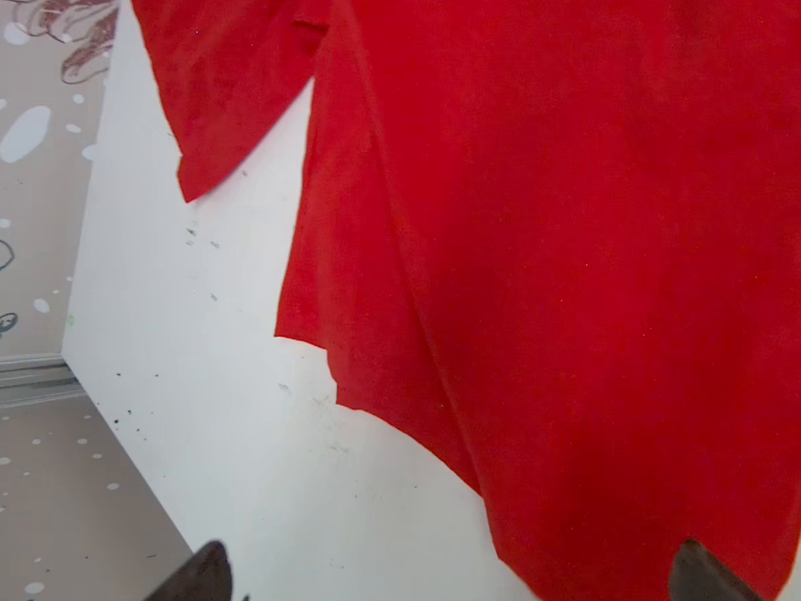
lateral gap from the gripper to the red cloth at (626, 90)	right 78mm
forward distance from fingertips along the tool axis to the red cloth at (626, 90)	148mm
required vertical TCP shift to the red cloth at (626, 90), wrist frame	up 73mm
